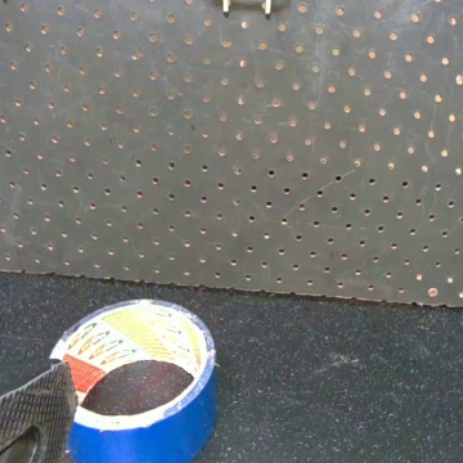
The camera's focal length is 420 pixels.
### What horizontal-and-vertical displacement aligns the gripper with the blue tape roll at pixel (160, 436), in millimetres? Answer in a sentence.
Getting the TCP in line with the blue tape roll at pixel (160, 436) takes 57 mm to the left and 111 mm down.

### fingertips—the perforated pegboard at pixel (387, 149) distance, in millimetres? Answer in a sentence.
The straight-line distance between the gripper tips and the perforated pegboard at pixel (387, 149) is 247 mm.

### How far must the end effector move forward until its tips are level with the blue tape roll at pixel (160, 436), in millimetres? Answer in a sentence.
Along where the gripper points, the separation between its tips and the blue tape roll at pixel (160, 436) is 60 mm.

